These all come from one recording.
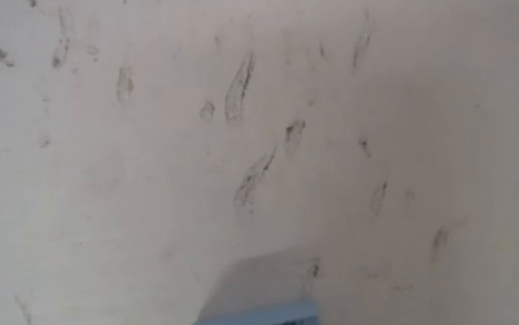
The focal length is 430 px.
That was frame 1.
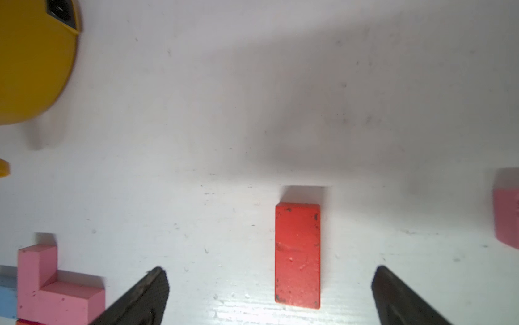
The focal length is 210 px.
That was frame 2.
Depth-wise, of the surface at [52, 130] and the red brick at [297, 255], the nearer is the red brick at [297, 255].
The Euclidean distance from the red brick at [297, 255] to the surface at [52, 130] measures 26.7 cm.
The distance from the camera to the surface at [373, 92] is 13.7 cm.
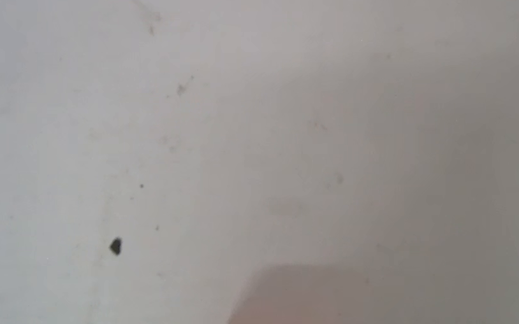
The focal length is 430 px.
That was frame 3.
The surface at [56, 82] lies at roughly 12.1 cm from the camera.
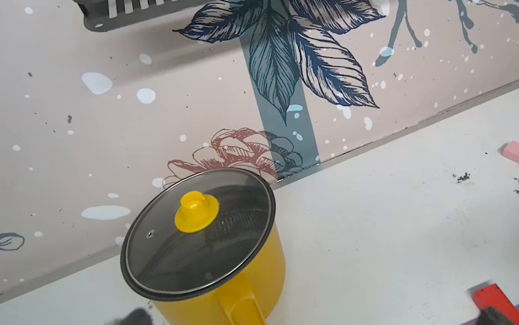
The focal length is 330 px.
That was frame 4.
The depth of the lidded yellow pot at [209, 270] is 34.1 cm.
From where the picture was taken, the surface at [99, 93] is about 48.7 cm away.
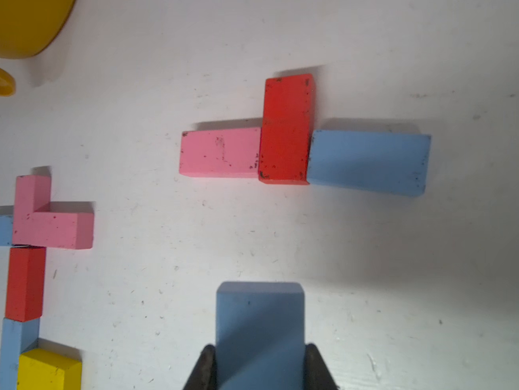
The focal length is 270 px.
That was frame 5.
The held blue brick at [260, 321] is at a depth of 8.3 cm.
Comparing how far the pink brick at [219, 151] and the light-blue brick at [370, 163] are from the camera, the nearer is the light-blue brick.
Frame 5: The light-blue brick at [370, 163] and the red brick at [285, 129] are 5.1 cm apart.
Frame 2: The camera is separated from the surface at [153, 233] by 18.8 cm.
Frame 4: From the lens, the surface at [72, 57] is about 45.7 cm away.
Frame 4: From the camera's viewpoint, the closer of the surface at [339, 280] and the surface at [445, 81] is the surface at [339, 280].
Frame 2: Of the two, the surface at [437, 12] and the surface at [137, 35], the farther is the surface at [137, 35].
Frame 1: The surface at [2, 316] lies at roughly 10.1 cm from the camera.
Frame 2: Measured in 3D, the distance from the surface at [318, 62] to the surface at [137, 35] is 16.7 cm.
